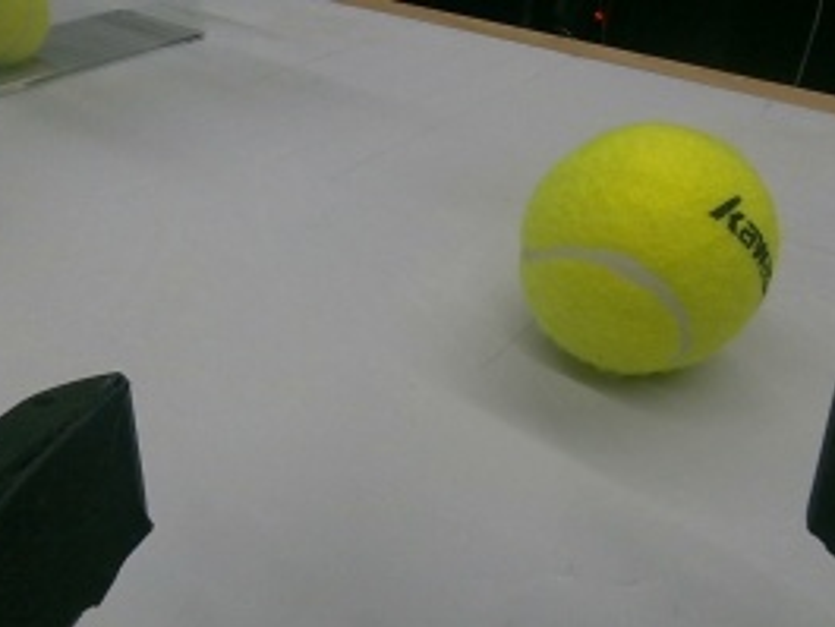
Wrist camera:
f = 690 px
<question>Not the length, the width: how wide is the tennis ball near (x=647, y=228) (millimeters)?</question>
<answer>About 60 millimeters.</answer>
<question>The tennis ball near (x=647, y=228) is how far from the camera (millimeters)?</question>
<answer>About 155 millimeters.</answer>
